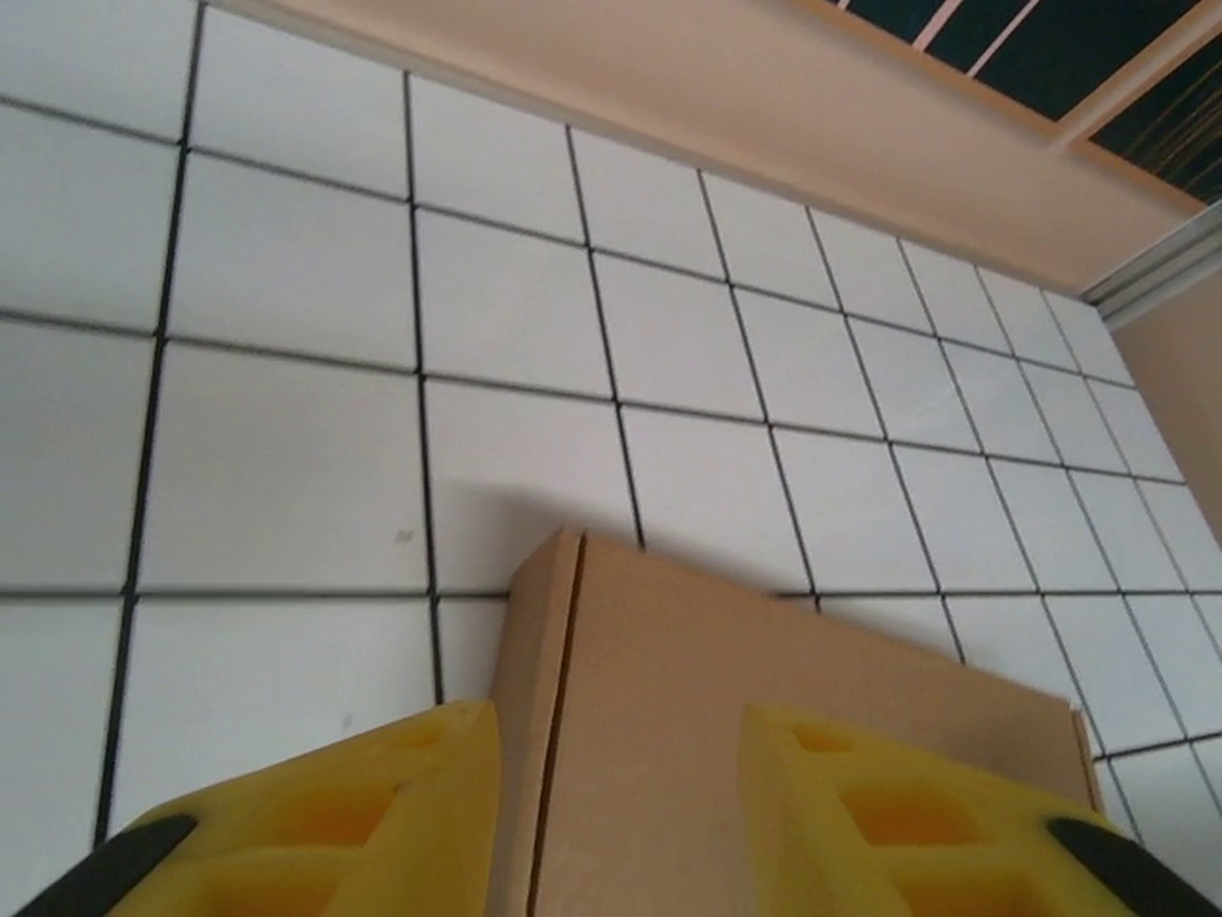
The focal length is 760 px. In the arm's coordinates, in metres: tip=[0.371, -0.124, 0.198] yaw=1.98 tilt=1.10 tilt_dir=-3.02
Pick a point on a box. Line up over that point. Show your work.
Box: at (634, 660)
Spot straight below the gripper: (318, 854)
Offset right in the picture ~ 0.084 m
Offset up in the picture ~ 0.061 m
Picture right, in the arm's axes = (cos(yaw), sin(yaw)) = (cos(1.98), sin(1.98)) = (-0.398, 0.917)
Picture up, in the arm's axes = (-sin(yaw), cos(yaw)) = (-0.917, -0.398)
Move = offset right * picture right + offset up * picture up = 0.084 * (-0.398, 0.917) + 0.061 * (-0.917, -0.398) = (-0.089, 0.053) m
New position = tip + move = (0.371, -0.124) + (-0.089, 0.053) = (0.282, -0.071) m
Distance to move = sqrt((-0.089)**2 + 0.053**2) = 0.104 m
Already lined up (within 0.02 m)? 0.104 >= 0.02, so no
